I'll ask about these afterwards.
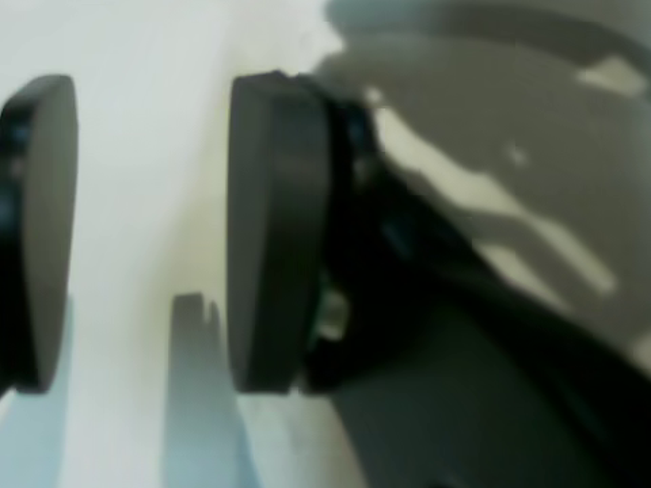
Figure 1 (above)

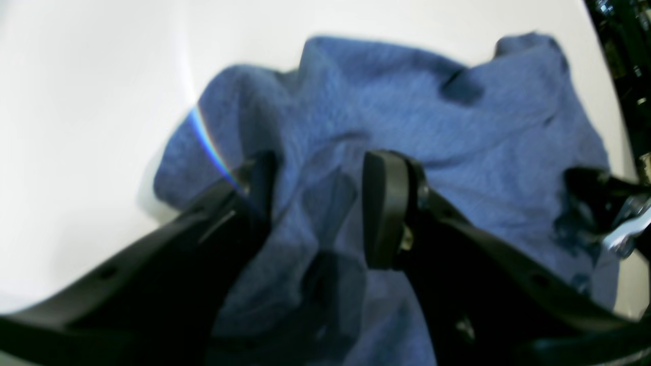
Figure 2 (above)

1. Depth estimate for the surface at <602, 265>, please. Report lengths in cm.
30.9 cm
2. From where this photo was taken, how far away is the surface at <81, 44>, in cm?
14.0 cm
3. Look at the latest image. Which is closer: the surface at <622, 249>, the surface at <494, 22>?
the surface at <622, 249>
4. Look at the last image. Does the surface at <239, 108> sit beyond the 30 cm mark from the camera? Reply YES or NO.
NO
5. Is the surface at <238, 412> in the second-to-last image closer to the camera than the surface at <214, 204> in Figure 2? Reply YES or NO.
NO
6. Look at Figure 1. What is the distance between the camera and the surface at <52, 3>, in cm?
19.2 cm
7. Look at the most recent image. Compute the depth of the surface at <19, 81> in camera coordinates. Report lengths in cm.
12.5 cm
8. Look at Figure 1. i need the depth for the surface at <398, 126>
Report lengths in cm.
19.4 cm
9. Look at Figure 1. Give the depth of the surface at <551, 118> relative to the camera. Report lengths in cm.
19.8 cm
